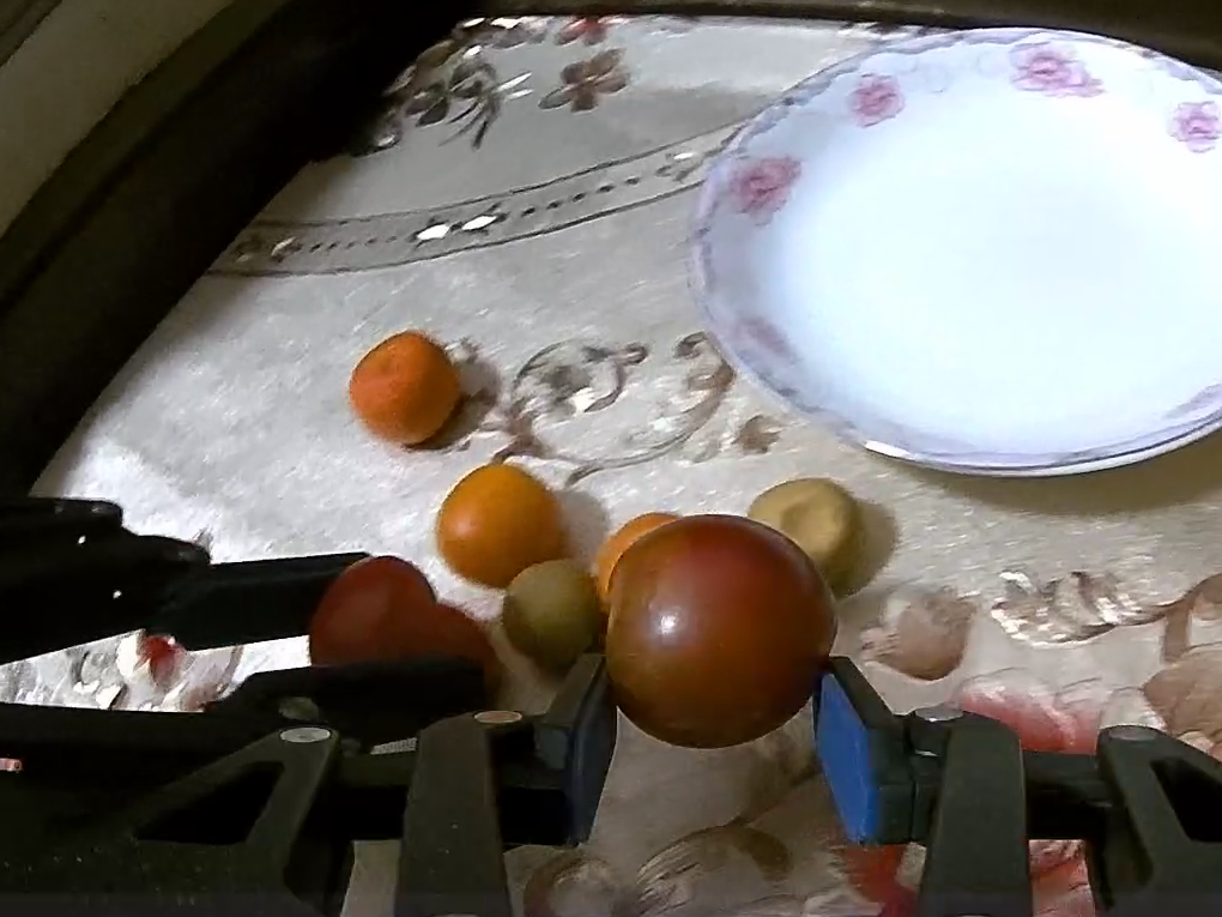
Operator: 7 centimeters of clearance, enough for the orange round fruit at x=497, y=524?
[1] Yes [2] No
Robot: 1
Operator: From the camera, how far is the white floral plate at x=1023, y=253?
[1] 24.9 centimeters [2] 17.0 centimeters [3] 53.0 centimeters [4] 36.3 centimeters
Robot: 1
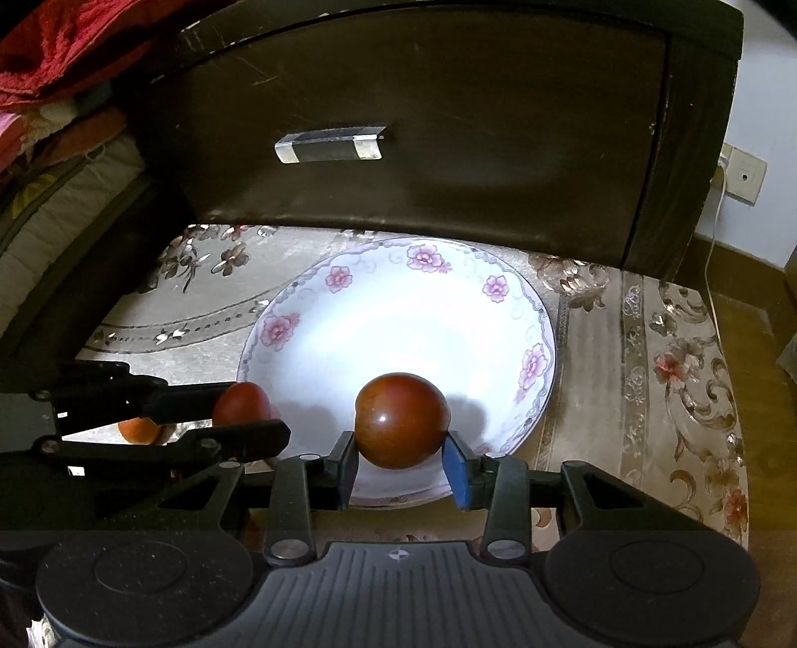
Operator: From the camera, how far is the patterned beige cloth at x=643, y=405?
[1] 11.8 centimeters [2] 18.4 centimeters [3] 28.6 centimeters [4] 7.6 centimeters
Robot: 2
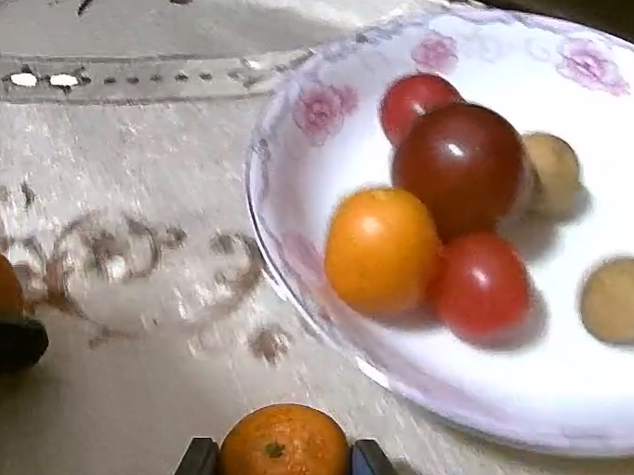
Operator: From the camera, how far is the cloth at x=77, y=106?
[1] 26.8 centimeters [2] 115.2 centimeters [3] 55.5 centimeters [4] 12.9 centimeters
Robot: 1
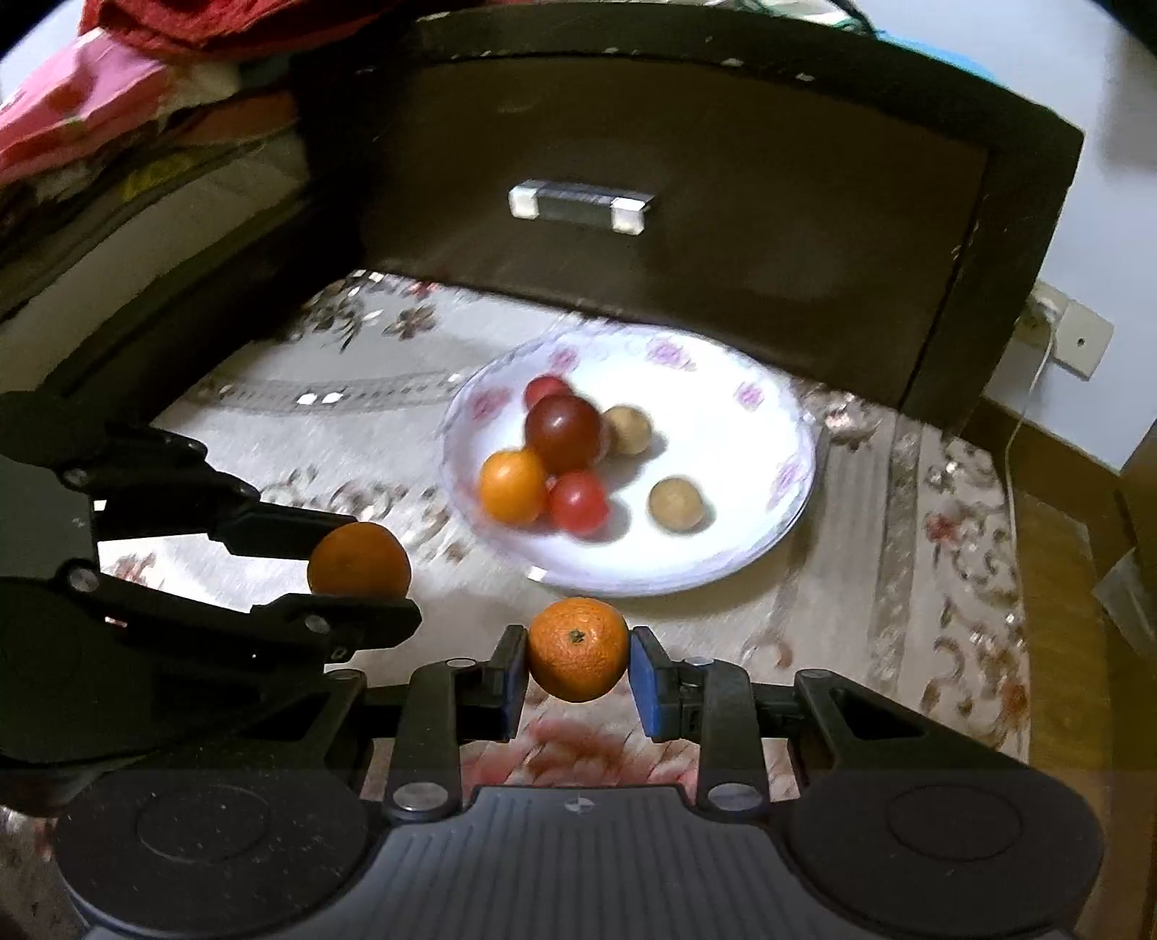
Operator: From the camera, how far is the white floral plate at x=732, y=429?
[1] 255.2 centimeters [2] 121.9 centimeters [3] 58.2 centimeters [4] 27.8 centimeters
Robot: 4
